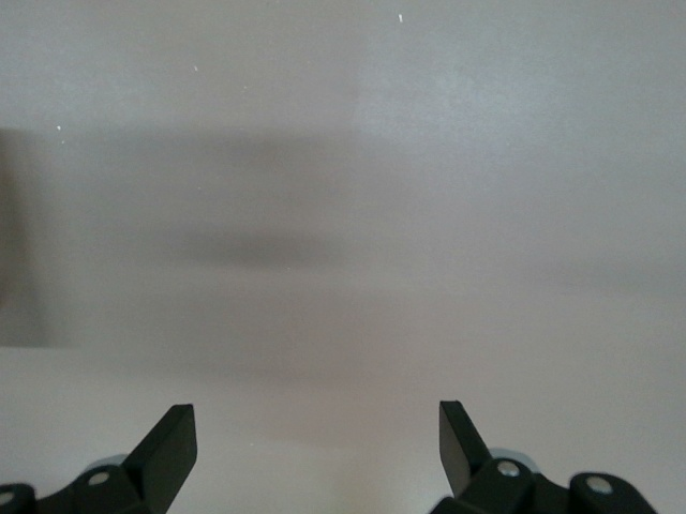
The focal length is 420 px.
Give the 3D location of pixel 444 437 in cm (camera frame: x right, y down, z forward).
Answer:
(3.3, 6.0, 13.9)

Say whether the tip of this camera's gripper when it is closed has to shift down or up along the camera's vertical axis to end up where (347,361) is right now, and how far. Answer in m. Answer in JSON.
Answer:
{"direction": "down", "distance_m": 0.060}

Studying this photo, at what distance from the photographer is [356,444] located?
0.52 meters

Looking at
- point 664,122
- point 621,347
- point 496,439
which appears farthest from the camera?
point 496,439

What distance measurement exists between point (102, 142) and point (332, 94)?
0.24 metres

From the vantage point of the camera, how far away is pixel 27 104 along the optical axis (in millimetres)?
410

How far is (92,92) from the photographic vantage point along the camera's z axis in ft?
1.32

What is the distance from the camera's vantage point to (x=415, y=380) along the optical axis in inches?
19.14

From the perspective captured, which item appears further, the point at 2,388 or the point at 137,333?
the point at 2,388

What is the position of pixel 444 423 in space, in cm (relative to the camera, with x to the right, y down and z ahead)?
(3.3, 5.6, 13.9)

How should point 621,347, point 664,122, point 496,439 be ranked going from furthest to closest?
1. point 496,439
2. point 621,347
3. point 664,122

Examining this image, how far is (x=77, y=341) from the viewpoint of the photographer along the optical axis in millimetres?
491

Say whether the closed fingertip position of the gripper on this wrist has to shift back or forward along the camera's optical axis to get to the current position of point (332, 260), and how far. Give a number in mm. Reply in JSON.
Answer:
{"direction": "forward", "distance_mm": 282}

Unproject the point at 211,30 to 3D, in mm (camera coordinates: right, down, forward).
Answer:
(-125, -212, 382)

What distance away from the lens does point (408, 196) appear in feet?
1.38

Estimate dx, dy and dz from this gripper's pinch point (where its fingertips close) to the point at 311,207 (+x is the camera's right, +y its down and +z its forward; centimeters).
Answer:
(-2.5, -11.3, 26.5)

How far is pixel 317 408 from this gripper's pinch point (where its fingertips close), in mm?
362

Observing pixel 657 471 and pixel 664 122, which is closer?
pixel 664 122

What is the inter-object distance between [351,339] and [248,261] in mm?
145

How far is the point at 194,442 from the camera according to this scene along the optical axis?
0.15m

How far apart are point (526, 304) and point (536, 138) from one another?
175mm

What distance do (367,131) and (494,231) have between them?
0.17 meters

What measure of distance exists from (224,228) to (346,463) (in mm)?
333

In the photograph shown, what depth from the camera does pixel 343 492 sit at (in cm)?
54.3

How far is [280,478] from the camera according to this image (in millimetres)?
540

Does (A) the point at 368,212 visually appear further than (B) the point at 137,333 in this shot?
No

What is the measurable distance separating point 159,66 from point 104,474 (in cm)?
39.3
